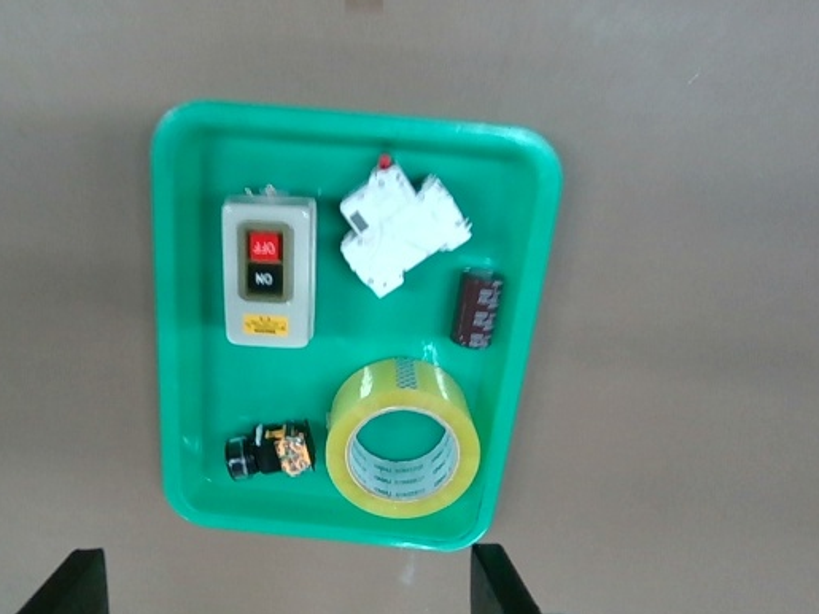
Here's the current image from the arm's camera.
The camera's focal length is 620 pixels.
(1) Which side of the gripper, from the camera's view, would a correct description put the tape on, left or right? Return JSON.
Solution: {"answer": "right"}
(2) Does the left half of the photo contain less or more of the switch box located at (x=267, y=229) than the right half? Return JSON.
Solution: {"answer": "more"}
